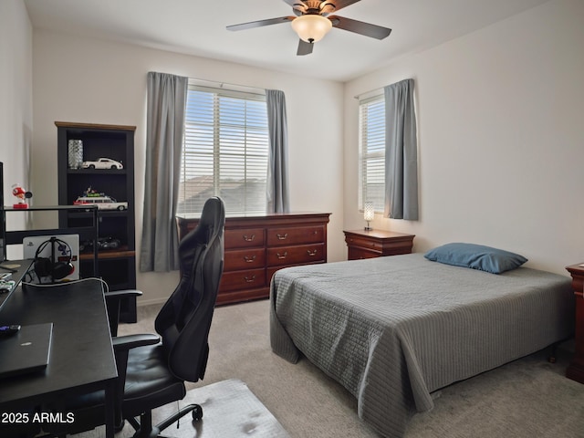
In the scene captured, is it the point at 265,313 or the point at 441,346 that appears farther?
the point at 265,313

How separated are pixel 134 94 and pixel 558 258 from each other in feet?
14.1

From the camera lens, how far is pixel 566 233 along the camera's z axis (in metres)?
2.87

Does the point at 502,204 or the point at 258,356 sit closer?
the point at 258,356

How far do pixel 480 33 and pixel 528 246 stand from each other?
6.67 feet

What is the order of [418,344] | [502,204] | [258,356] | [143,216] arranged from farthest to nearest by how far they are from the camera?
[143,216] > [502,204] > [258,356] > [418,344]

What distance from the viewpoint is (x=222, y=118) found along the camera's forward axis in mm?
4414

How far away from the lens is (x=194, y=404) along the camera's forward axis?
196 cm

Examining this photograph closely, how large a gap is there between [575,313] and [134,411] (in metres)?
2.94

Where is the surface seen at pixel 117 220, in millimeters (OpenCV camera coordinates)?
(-1835, 14, 3799)

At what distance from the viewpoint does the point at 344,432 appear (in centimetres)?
190

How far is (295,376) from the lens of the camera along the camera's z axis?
2467mm

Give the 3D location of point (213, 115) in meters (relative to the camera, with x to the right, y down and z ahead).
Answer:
(-0.94, -1.25, 4.36)

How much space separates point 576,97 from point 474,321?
2.01 metres

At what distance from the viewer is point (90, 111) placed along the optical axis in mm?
3691

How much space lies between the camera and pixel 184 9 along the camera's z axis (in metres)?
3.03

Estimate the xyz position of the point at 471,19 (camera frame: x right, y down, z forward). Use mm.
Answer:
(1594, -1772, 3215)

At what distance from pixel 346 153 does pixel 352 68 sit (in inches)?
46.0

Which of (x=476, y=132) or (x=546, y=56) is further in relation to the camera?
(x=476, y=132)

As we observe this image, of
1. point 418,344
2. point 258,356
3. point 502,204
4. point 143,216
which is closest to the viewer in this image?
point 418,344

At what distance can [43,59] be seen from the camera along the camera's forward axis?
3475mm

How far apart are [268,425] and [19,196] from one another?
6.52 feet

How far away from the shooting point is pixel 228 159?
14.7 feet
